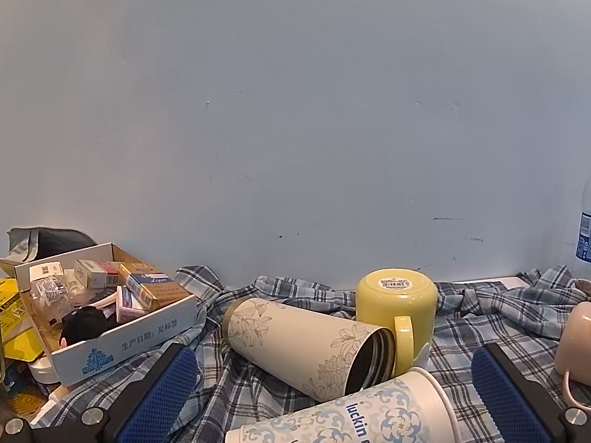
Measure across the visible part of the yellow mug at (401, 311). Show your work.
Real size ≈ 10.2 cm
Endpoints: (375, 271), (429, 352)
Apparent size = sqrt((429 - 375)^2 + (352 - 271)^2) = 97 px
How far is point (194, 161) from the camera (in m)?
0.436
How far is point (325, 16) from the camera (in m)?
0.396
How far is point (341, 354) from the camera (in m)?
0.241
